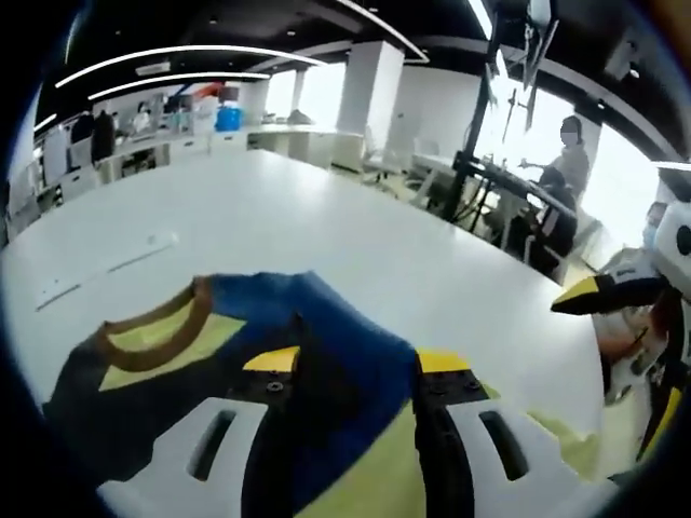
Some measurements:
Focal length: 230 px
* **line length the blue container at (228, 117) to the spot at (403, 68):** 142.9 inches.
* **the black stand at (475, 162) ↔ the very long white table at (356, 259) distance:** 17.3 inches.
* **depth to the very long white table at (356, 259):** 10.9 inches.
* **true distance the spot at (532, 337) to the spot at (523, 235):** 60.4 inches.
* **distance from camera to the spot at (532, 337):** 7.9 inches.
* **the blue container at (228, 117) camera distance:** 65.8 inches.
